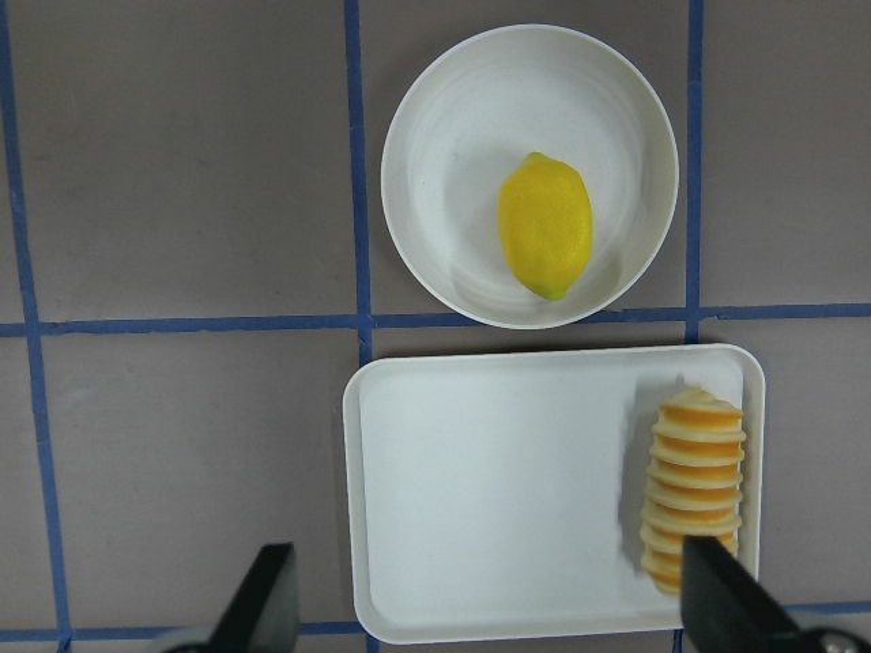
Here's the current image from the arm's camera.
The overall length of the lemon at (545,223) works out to 9 cm.
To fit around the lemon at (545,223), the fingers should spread 6 cm.
